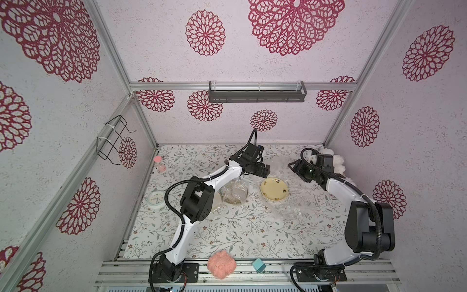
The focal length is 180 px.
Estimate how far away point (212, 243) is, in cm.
83.4
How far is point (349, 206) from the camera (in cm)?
53.3
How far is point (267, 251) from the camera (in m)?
0.815
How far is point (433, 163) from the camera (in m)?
0.617
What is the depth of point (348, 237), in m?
0.500
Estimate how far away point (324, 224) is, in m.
0.887
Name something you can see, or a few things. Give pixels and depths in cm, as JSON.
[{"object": "small pink cup", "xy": [162, 168], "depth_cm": 108.9}]
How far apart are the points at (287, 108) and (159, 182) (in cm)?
87.0
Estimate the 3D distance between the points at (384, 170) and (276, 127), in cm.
60.4
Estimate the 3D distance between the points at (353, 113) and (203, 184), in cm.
95.3
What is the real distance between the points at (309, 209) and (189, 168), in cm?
71.6
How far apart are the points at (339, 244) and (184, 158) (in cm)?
91.9
